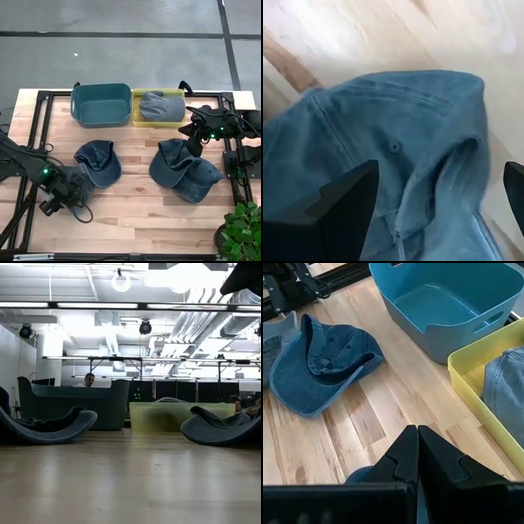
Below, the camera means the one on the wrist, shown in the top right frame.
pointing line of jaws within 1.4 centimetres of the light denim hat @ (402, 138)
True or false? false
How far must you still advance to be level with the light denim hat @ (402, 138)? Answer in centimeters. Say it as you would aloud. six centimetres
